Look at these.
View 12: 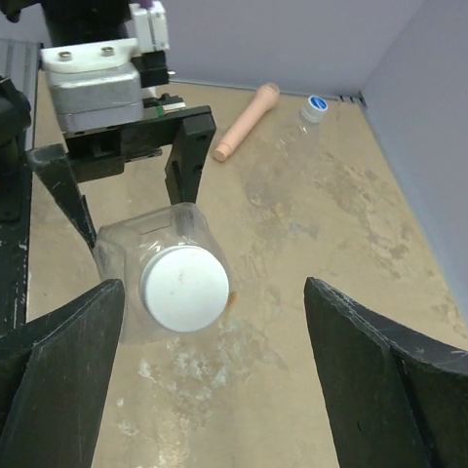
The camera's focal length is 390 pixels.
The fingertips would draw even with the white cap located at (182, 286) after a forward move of 1 centimetre.
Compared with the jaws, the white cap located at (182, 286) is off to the left.
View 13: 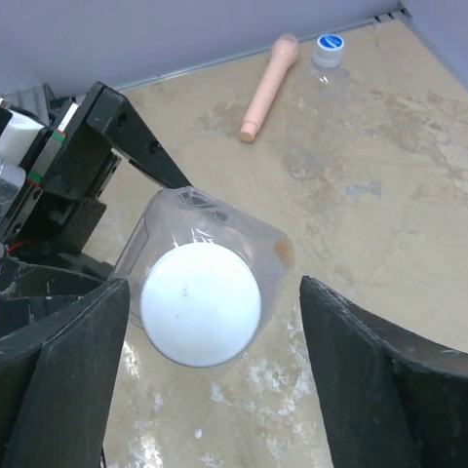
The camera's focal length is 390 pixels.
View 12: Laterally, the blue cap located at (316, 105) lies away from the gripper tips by 13 centimetres right.
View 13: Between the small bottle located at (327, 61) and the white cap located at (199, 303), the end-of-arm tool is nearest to the white cap.
